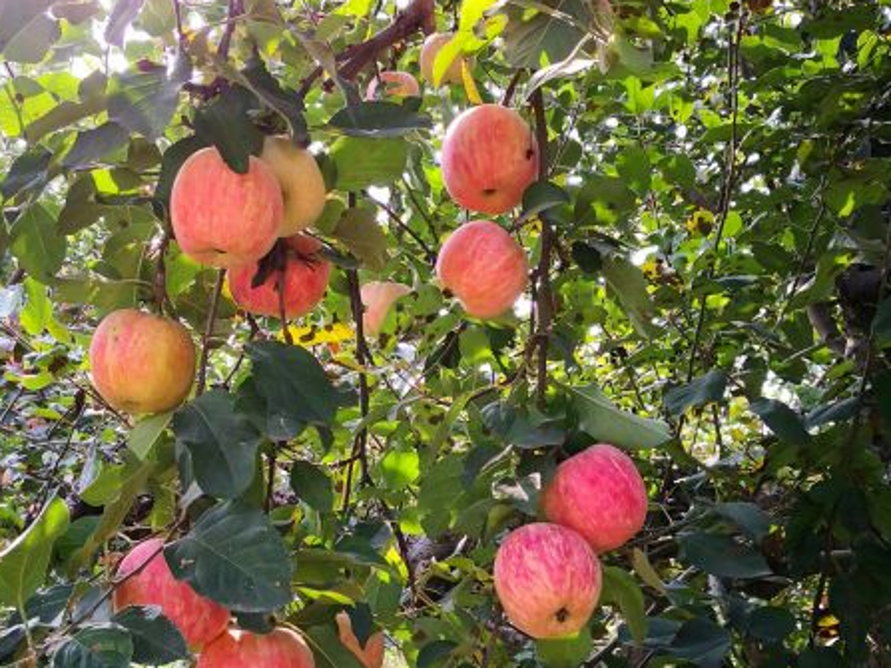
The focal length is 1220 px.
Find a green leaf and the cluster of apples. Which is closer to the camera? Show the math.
Green leaf: at (234, 559), depth ≈ 73.3 cm
Cluster of apples: at (545, 607), depth ≈ 89.0 cm
Compare the depths: 73.3 < 89.0
Closer to the camera: green leaf
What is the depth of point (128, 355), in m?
0.839
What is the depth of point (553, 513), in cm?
92.6
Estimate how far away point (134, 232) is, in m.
0.924
